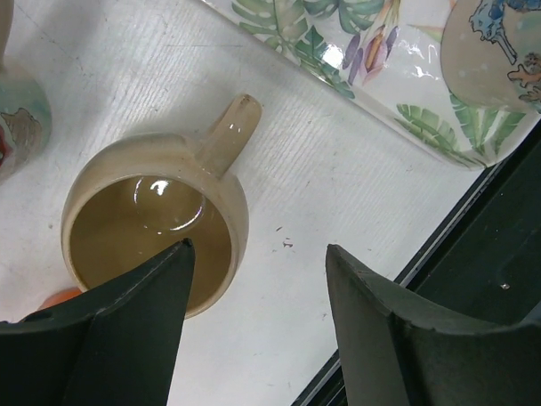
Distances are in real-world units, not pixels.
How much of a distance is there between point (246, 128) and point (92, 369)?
0.133 metres

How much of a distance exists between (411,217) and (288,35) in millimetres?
174

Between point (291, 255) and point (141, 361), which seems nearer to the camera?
point (141, 361)

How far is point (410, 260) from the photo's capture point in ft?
1.016

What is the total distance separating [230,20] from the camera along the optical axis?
21.8 cm

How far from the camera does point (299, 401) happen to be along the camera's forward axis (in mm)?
353

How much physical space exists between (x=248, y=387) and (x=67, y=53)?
12.32 inches

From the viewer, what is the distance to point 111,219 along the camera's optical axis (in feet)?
0.686

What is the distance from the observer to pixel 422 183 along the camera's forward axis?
28.3cm

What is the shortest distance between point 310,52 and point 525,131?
0.174 metres

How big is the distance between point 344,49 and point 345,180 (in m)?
0.093

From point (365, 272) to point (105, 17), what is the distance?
0.209 metres

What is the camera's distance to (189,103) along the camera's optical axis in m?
0.232

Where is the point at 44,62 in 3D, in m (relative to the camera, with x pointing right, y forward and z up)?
(-0.137, 0.211, 0.085)

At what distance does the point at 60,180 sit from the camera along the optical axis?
0.776 feet

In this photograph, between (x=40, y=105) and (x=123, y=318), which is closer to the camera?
(x=123, y=318)

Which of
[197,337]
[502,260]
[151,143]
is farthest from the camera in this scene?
[502,260]

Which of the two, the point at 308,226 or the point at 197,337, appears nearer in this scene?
the point at 308,226

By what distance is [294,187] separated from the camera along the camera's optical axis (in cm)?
26.6

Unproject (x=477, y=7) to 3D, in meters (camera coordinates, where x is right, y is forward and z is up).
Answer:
(0.125, 0.212, 0.118)

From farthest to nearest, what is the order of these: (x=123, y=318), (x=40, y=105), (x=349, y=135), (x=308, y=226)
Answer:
(x=308, y=226), (x=349, y=135), (x=40, y=105), (x=123, y=318)

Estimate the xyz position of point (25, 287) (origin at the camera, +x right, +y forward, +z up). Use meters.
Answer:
(-0.185, 0.259, -0.063)

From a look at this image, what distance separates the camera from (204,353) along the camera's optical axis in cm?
30.9
